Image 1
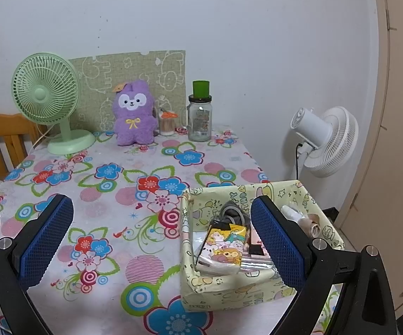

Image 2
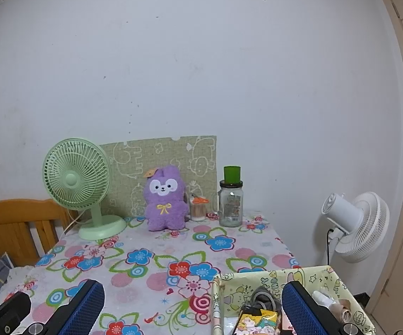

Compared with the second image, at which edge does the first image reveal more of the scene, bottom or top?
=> bottom
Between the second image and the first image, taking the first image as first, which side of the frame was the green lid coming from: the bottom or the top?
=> the top
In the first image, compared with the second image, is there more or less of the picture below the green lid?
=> more
